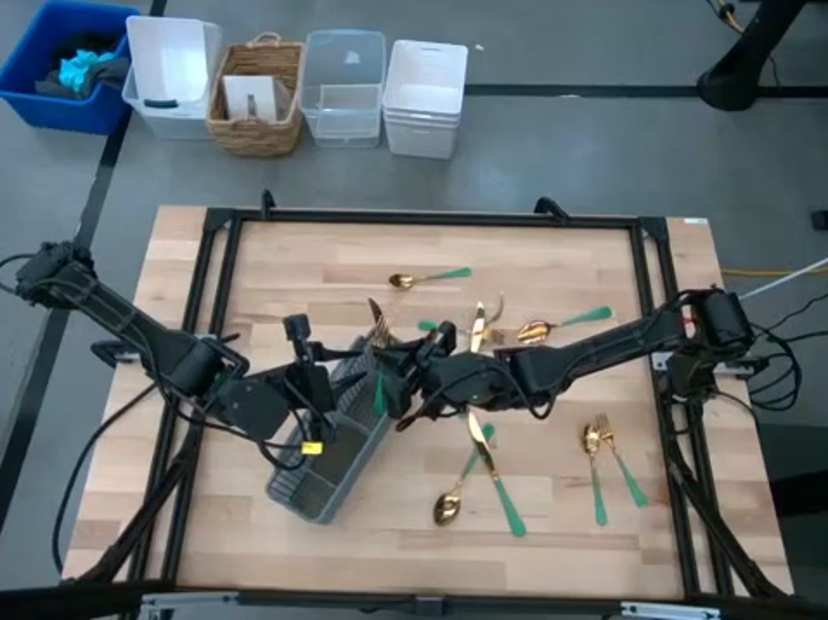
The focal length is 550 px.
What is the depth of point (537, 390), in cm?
72.9
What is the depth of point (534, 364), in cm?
74.2
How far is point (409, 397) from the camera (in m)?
0.77
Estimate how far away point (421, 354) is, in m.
0.83
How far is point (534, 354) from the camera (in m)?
0.75
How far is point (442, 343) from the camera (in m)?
0.86
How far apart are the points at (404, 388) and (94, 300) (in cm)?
40.1
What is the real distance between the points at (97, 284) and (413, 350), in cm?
42.4
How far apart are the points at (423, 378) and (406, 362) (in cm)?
3.5
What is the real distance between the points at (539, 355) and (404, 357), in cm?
19.3
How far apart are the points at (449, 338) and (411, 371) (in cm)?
8.5
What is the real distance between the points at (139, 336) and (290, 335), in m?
0.18
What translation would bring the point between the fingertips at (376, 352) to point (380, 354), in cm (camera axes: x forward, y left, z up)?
-1.7, -0.7, -0.1
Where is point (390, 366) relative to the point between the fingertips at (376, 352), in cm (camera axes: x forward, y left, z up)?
-2.3, -2.3, -1.9
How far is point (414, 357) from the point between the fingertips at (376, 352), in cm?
6.5
